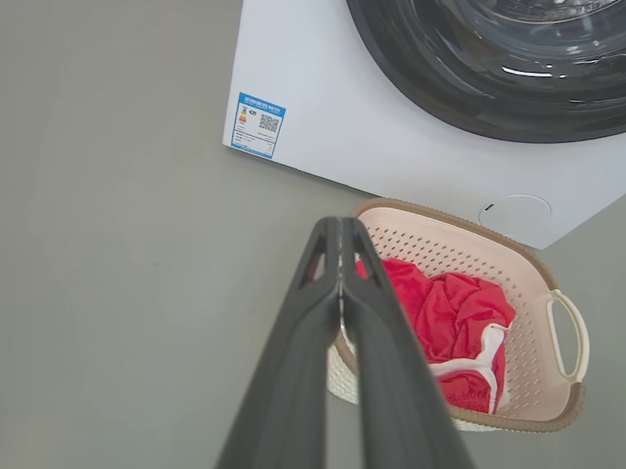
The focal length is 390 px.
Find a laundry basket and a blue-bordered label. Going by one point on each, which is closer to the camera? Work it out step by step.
Laundry basket: pixel (421, 236), depth ≈ 58.3 cm
Blue-bordered label: pixel (257, 115), depth ≈ 66.6 cm
Depths: 58.3 < 66.6
Closer to the camera: laundry basket
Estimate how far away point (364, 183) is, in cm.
73.9
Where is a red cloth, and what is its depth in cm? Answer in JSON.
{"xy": [453, 302], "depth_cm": 56.0}
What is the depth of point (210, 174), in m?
0.700
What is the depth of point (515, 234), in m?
0.773
